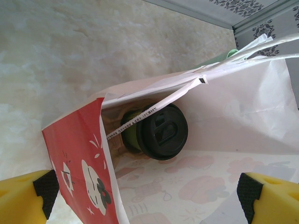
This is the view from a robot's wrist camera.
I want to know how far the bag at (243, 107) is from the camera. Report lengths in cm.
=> 23.7cm
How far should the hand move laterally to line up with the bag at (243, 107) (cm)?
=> right: 12.4cm
